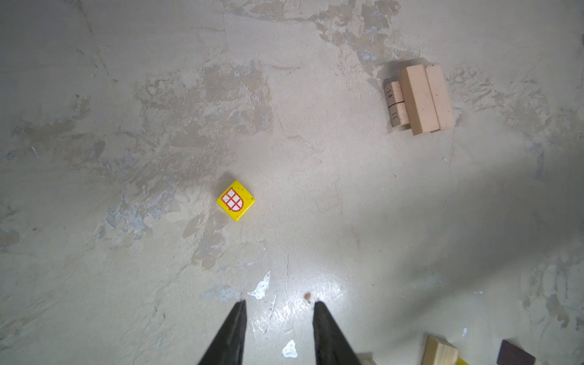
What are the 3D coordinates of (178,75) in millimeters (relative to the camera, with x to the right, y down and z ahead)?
(-113, -104, 227)

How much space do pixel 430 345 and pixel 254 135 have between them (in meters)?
0.314

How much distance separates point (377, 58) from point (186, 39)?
23.7 cm

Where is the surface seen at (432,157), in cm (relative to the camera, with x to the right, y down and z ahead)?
(20.3, -2.3, 27.1)

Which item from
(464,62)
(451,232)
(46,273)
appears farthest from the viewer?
(464,62)

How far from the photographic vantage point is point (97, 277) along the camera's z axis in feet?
0.657

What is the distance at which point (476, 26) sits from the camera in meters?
0.300

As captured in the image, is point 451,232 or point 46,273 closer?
point 46,273

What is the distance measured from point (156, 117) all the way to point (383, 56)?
0.946ft

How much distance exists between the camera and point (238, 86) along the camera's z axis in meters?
0.237

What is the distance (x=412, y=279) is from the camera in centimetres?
25.2

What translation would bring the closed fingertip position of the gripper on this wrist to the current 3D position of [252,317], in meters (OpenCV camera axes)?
(-0.030, 0.091, 0.125)

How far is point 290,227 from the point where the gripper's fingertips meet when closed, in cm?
14.0

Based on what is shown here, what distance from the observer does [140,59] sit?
222 mm

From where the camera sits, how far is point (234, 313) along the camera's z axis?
0.265 feet

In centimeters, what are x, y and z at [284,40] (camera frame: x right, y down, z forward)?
(0.5, -15.5, 25.0)

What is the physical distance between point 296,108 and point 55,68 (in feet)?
0.833

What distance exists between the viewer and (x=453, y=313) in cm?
25.8

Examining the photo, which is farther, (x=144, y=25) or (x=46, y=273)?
(x=144, y=25)

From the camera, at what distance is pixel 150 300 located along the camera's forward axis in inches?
8.10

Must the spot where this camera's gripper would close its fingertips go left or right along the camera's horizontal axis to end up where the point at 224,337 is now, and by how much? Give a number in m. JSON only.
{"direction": "left", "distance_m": 0.018}

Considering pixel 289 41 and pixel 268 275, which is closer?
pixel 268 275

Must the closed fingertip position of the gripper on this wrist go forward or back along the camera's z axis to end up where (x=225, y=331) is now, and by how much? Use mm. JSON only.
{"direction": "back", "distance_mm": 22}

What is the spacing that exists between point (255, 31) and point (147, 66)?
0.128m

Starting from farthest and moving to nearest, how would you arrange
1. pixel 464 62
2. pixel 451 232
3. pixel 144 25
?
pixel 464 62, pixel 451 232, pixel 144 25

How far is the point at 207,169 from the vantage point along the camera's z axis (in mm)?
224

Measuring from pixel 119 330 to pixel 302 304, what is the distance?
0.602 ft
